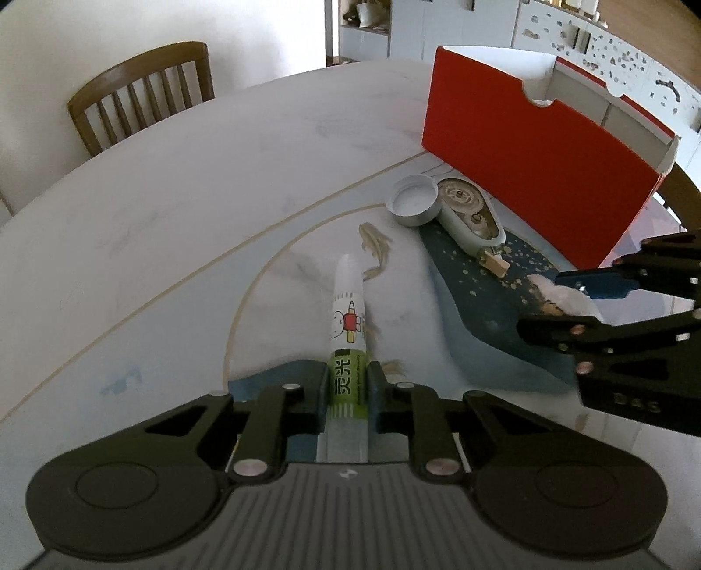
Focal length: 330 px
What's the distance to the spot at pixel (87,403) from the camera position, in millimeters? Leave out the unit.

154

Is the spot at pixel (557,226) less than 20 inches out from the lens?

yes

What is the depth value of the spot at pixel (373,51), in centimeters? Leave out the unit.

222.5

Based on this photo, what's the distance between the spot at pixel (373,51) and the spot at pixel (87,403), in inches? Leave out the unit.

117.0

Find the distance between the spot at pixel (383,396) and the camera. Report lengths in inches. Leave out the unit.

4.1

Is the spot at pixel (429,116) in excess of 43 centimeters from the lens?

no

